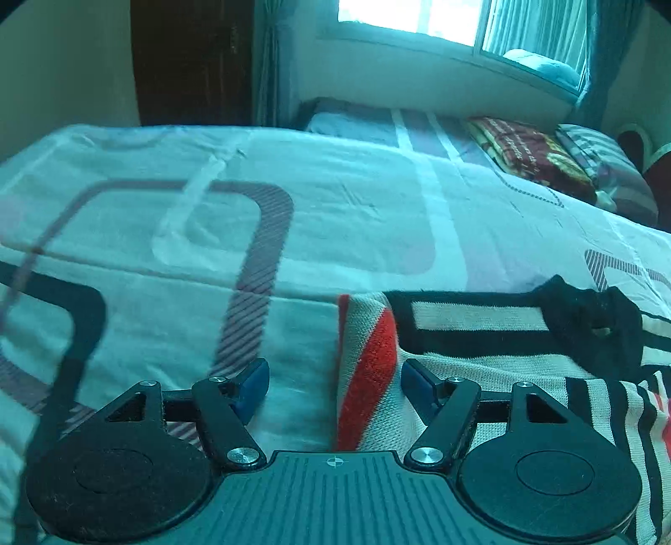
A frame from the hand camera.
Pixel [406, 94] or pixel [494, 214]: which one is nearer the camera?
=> pixel [494, 214]
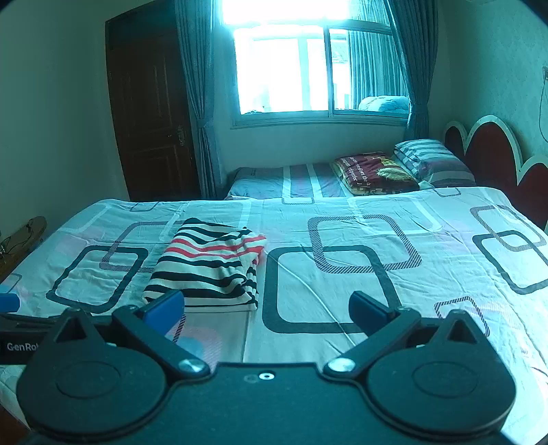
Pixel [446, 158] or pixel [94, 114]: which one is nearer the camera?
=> pixel [446, 158]
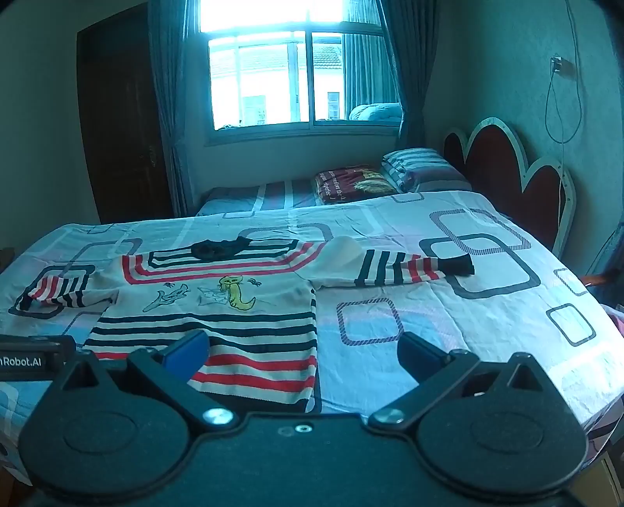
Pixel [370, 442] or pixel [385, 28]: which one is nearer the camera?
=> pixel [370, 442]
